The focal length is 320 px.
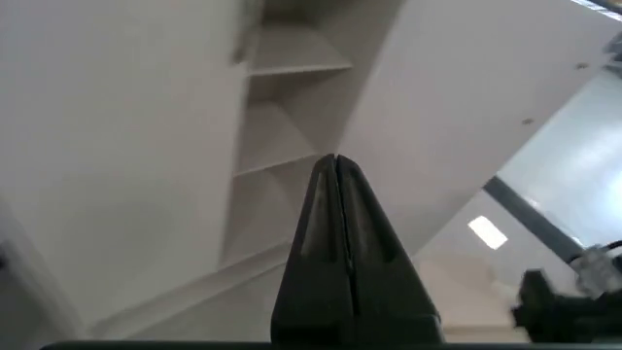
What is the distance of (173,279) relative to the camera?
49.4 cm

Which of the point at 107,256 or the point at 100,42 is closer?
the point at 100,42

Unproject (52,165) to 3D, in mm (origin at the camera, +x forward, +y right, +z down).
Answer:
(271, -223, -12)

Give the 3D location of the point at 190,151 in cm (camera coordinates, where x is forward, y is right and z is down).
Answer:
(35.7, -13.6, -3.2)

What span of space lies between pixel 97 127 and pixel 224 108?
0.124 meters

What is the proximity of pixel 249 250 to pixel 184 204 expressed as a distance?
200 millimetres

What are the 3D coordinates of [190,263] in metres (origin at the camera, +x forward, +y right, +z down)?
(0.498, -0.189, 0.132)

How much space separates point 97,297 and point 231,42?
36.7 centimetres

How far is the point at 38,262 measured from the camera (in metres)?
0.321

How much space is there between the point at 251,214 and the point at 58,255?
31.2 centimetres

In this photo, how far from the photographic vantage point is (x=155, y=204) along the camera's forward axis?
376 millimetres

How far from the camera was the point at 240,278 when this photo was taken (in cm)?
73.4

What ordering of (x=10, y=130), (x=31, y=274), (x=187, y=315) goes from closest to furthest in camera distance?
(x=10, y=130) → (x=31, y=274) → (x=187, y=315)

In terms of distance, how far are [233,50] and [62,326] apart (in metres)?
0.413

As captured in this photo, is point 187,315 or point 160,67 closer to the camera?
point 160,67

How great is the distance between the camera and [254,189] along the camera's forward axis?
0.646m

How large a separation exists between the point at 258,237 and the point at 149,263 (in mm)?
195

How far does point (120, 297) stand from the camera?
442 mm

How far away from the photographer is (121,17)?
23.5cm

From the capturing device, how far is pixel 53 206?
29.4 cm

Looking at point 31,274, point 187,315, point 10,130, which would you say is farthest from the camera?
point 187,315

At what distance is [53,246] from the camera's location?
0.321 meters

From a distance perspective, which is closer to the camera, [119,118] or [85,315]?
[119,118]
